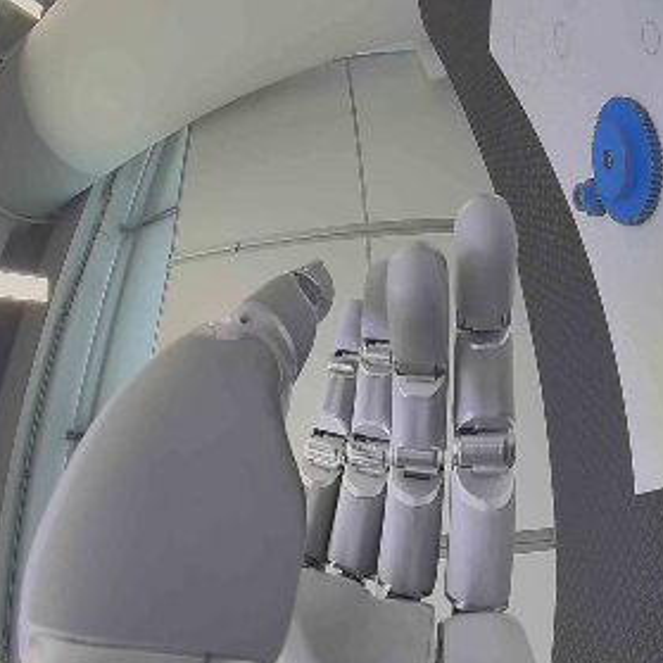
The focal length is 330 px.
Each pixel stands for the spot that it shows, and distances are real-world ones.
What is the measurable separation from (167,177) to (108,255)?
59.2 centimetres

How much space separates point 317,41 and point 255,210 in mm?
649

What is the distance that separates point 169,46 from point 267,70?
0.36 metres

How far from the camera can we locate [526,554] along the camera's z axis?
34.87 inches

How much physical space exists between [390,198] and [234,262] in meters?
0.69

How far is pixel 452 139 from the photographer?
121.6 centimetres

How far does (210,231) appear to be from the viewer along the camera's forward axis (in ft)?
4.81

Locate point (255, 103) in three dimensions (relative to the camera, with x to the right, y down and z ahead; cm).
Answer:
(-35.5, -96.7, 153.3)

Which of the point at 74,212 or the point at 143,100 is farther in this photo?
the point at 74,212

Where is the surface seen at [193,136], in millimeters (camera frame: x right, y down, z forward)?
(-745, -922, 1642)

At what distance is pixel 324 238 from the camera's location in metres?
1.28

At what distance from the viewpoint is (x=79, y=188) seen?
1.43 meters

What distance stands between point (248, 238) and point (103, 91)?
0.82 meters

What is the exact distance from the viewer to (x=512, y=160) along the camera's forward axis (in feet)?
1.03

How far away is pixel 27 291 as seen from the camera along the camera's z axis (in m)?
1.05

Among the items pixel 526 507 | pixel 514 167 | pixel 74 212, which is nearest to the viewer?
pixel 514 167

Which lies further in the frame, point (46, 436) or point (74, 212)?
point (74, 212)

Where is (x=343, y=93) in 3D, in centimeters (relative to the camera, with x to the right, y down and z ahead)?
(8.7, -89.1, 140.6)

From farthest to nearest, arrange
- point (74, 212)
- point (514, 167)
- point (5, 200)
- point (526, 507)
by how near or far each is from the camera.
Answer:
point (74, 212)
point (5, 200)
point (526, 507)
point (514, 167)

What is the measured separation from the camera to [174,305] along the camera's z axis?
55.84 inches

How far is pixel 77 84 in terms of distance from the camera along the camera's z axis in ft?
3.07

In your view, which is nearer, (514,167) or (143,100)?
(514,167)

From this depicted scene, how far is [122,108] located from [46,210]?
93.7 cm
